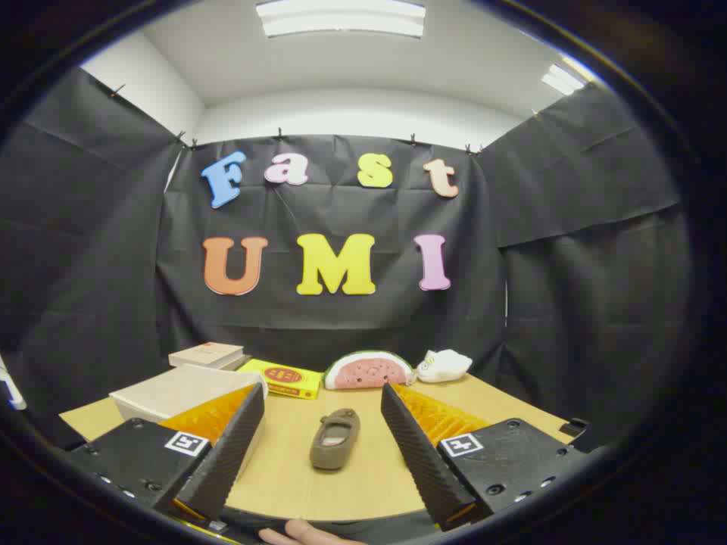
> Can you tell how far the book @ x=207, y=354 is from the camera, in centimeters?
63.7cm
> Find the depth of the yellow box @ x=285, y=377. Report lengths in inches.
26.7in
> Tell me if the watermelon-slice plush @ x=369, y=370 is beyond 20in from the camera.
Yes
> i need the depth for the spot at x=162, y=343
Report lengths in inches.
34.2in
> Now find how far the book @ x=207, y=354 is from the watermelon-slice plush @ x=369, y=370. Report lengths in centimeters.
54.1cm
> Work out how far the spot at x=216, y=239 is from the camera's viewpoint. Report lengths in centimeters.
108.1cm
